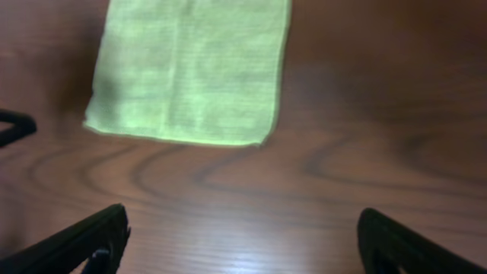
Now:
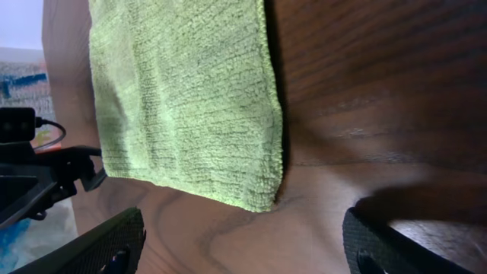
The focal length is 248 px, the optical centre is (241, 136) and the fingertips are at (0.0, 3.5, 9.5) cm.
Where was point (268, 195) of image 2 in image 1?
[265, 139]
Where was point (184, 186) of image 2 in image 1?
[200, 137]
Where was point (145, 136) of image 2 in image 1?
[168, 105]
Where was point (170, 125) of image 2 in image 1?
[199, 102]
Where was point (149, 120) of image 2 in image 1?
[175, 96]
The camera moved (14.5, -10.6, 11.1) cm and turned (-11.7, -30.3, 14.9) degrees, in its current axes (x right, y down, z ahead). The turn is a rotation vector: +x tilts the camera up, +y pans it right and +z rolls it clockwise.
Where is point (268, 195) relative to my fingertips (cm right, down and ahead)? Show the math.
Match in image 1: (265, 139)
Lens distortion: small
With the camera's turn undone = (265, 139) rotated by (11.7, 30.3, -14.9) degrees = (414, 53)
Parallax in x = 414 - 268 = 146 px
Pixels from centre = 414 - 241 = 173 px
Depth = (focal length * move right - pixels from centre * move ahead) / parallax = (248 * 14.5 - 173 * 11.1) / 146 = (3596 - 1920.3) / 146 = 1675.7 / 146 = 11.5 cm
Right of the camera = (x - centre x) * depth / focal length = (268 - 241) * 11.5 / 248 = 1.3 cm
Down from the camera = (y - centre y) * depth / focal length = (195 - 136) * 11.5 / 248 = 2.7 cm
Offset = (right, down, depth) - fingertips = (1.3, 2.7, 11.5) - (0.0, 3.5, 9.5) = (1.3, -0.8, 2.0) cm
Between the fingers? no
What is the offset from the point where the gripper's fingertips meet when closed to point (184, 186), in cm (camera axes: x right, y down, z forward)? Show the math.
Match in image 1: (200, 137)
Lens distortion: small
With the camera's turn undone = (200, 137) rotated by (11.7, 30.3, -14.9) degrees = (330, 77)
Parallax in x = 330 - 184 = 146 px
Pixels from centre = 330 - 241 = 89 px
Depth = (focal length * move right - pixels from centre * move ahead) / parallax = (248 * 14.5 - 89 * 11.1) / 146 = (3596 - 987.9) / 146 = 2608.1 / 146 = 17.9 cm
Right of the camera = (x - centre x) * depth / focal length = (184 - 241) * 17.9 / 248 = -4.1 cm
Down from the camera = (y - centre y) * depth / focal length = (186 - 136) * 17.9 / 248 = 3.6 cm
Offset = (right, down, depth) - fingertips = (-4.1, 3.6, 17.9) - (0.0, 3.5, 9.5) = (-4.1, 0.1, 8.4) cm
Between the fingers? no
